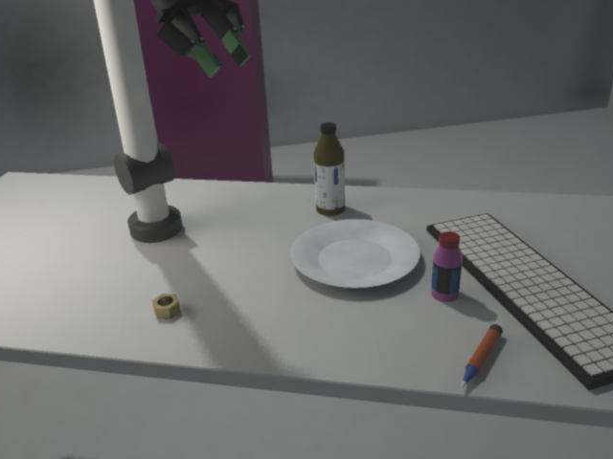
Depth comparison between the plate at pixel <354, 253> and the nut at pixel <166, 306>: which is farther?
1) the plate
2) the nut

1)

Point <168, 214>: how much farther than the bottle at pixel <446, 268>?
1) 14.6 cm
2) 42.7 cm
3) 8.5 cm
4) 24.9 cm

4)

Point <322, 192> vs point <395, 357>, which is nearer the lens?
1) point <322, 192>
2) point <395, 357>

2)

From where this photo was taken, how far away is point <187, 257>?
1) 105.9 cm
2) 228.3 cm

1)

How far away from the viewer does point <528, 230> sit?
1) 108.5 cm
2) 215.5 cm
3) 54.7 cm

1)

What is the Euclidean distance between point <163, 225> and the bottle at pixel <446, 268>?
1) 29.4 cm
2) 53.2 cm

2)

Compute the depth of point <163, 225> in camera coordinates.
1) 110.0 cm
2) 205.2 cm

1)

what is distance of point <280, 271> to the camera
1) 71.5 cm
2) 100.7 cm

2)

